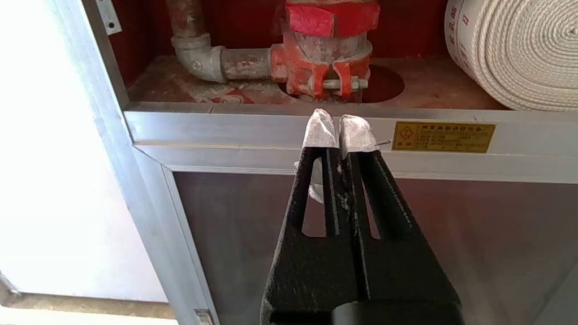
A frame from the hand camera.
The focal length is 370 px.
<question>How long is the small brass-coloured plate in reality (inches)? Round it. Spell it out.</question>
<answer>Four inches.</answer>
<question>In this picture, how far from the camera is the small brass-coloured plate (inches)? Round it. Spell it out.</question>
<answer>Fourteen inches.</answer>
